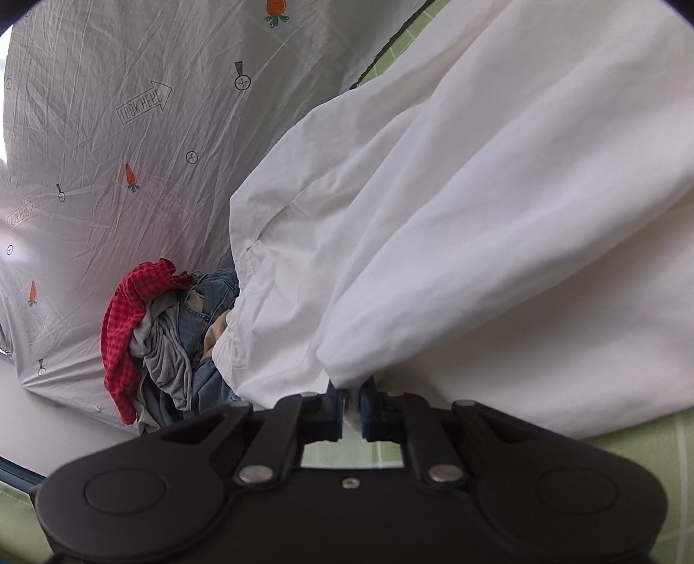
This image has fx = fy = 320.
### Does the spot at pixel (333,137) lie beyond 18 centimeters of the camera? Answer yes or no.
yes

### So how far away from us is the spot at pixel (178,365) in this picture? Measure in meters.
Roughly 0.50 meters.

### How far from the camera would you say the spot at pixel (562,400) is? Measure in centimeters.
10 centimeters from the camera.

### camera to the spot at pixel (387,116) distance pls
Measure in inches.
The depth is 9 inches.

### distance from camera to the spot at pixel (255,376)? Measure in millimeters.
314 millimeters.

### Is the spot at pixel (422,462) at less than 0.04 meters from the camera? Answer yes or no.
no

